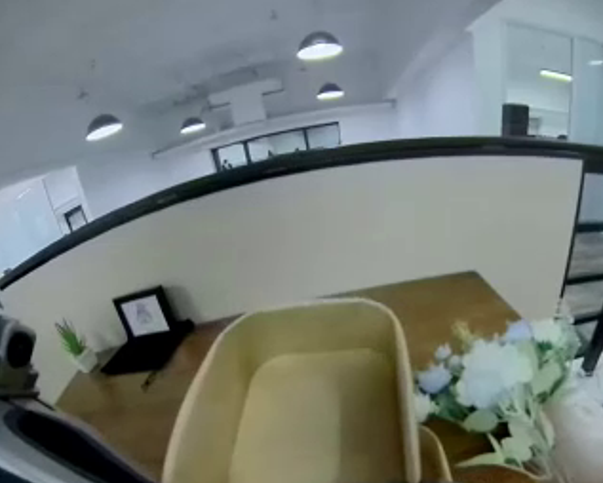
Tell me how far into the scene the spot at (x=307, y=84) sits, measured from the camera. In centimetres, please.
589.7 centimeters
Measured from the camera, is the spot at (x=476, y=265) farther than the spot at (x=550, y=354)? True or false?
true
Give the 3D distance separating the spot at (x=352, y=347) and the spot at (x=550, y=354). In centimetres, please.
19.8 centimeters
